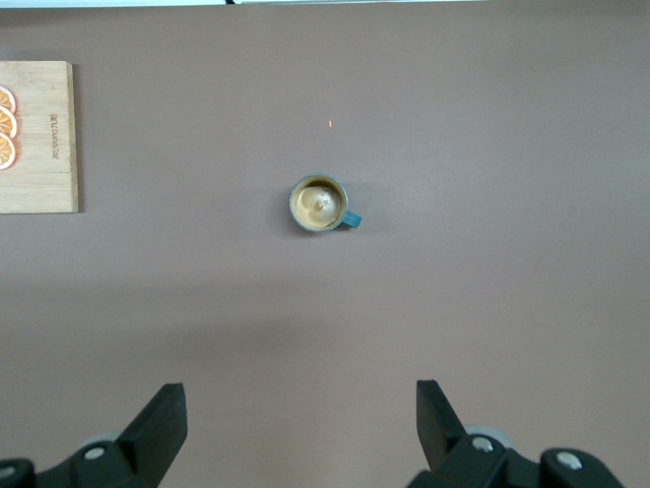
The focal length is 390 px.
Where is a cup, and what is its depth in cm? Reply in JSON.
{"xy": [319, 200], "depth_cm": 62.5}
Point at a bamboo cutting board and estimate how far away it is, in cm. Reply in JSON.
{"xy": [37, 99], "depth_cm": 61.4}
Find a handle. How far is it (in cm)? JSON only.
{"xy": [350, 219], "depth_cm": 61.6}
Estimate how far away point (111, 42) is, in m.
0.62
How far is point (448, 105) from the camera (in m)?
0.63
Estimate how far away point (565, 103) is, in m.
0.63
